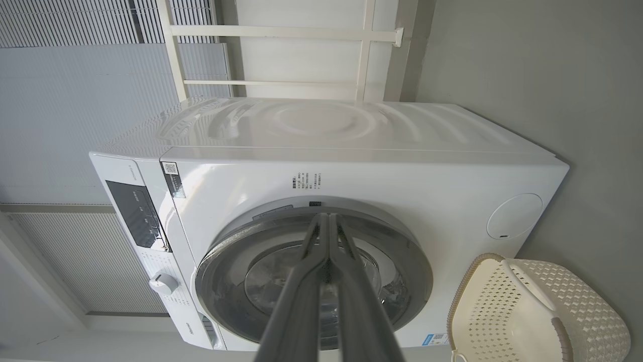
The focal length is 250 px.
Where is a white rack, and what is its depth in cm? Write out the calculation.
Pixel: (362, 34)
Edge pixels: (167, 50), (369, 50)
Size in pixels = 369 - 167 = 202 px
Actual size: about 72.8 cm
Distance from the camera = focal length * actual size / size in pixels = 250 * 72.8 / 202 = 90.1 cm
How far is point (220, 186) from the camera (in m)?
0.379
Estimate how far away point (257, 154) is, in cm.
37.8
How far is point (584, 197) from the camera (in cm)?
37.2
